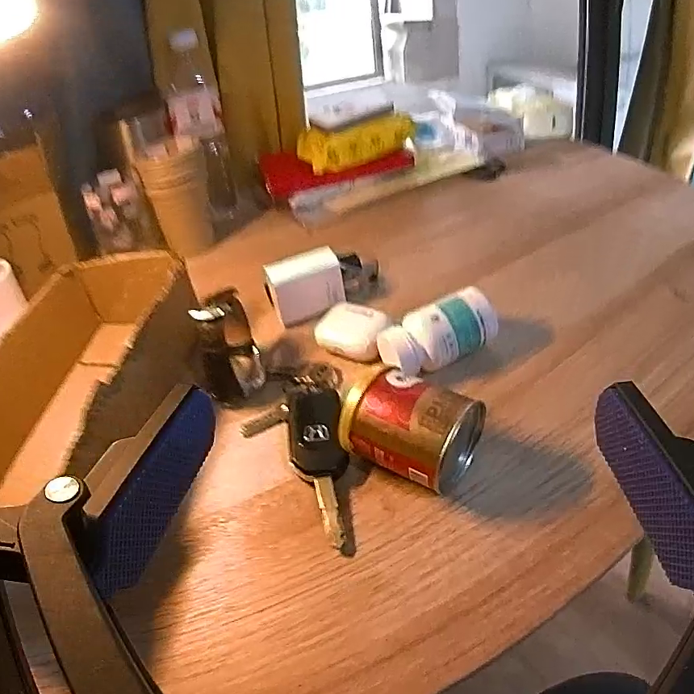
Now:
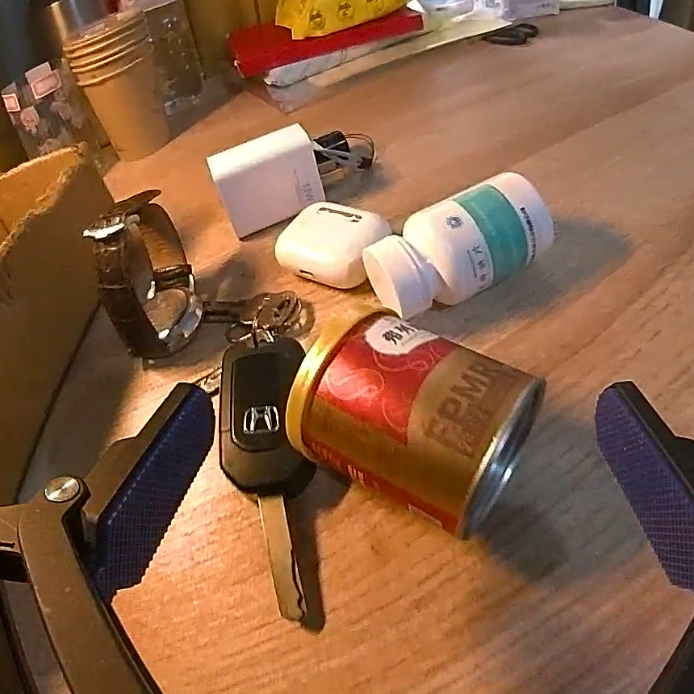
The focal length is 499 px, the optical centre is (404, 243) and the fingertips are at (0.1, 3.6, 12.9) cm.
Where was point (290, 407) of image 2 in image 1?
[342, 418]
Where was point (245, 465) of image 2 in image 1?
[307, 458]
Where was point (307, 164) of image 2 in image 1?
[335, 277]
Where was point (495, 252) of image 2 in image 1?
[459, 338]
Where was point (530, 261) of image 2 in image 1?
[482, 345]
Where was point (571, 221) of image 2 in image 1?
[513, 319]
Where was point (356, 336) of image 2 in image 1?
[380, 378]
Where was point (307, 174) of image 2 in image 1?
[335, 284]
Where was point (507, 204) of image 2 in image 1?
[468, 309]
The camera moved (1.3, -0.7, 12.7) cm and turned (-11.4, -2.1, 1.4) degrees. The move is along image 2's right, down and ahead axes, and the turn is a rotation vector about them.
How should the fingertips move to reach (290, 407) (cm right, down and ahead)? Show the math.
In image 1: (342, 418)
Lens distortion: too large to triangulate
Depth by eye ≈ 13.8 cm
Right of the camera ≈ -3.4 cm
Down from the camera ≈ 4.8 cm
Offset = (right, down, depth) − fingertips = (-3.4, 4.8, 13.8) − (0.1, 3.6, 12.9) = (-3.5, 1.2, 0.9) cm
Would the fingertips close on that exact spot? maybe
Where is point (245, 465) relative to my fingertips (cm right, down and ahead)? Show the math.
In image 1: (307, 458)
Lens distortion: significant, but it mostly cancels in the depth
Without the rotation = (307, 458) rotated by (11.4, 2.1, -1.4) degrees = (335, 349)
Shift in y = 349 − 465 = -116 px
Pixels from centre = 349 − 243 = 106 px
Depth = (focal length × move down − pixels from centre × move ahead) ÷ shift = (499 × (-0.7) − 106 × 12.7) ÷ (-116) = (-349.3 − 1346.2) ÷ (-116) = -1695.5 ÷ (-116) = 14.6 cm
Right of the camera ≈ -5.2 cm
Down from the camera ≈ 7.3 cm
Offset = (right, down, depth) − fingertips = (-5.2, 7.3, 14.6) − (0.1, 3.6, 12.9) = (-5.3, 3.7, 1.7) cm
Would the fingertips close on that exact spot? no
